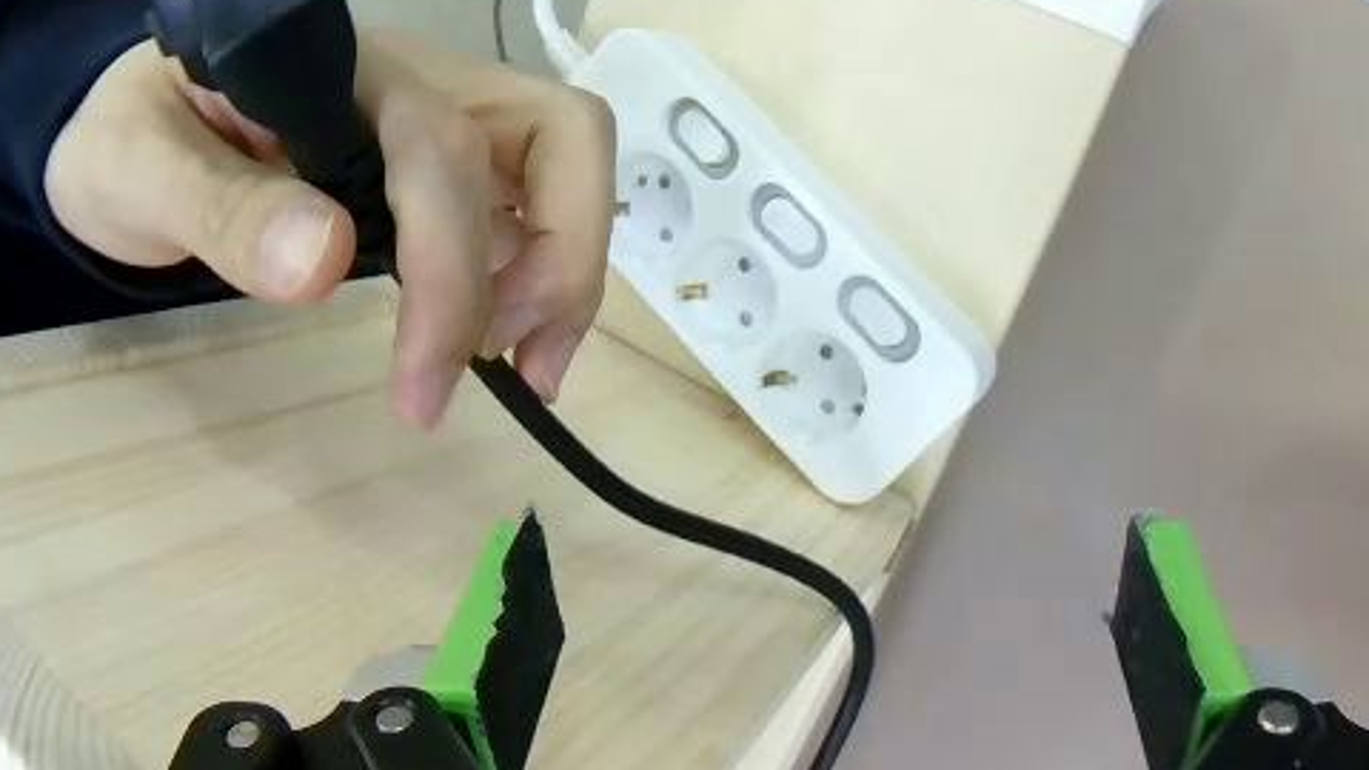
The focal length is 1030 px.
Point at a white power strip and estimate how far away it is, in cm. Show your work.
Pixel: (851, 360)
Edge pixels: (676, 331), (828, 181)
Size in pixels = sqrt((828 - 676)^2 + (331 - 181)^2) = 214 px
True size: about 7.6 cm
Distance from the camera = focal length * true size / size in pixels = 1030 * 7.6 / 214 = 36.6 cm
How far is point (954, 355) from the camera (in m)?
0.32
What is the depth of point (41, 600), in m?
0.15
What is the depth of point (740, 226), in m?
0.34
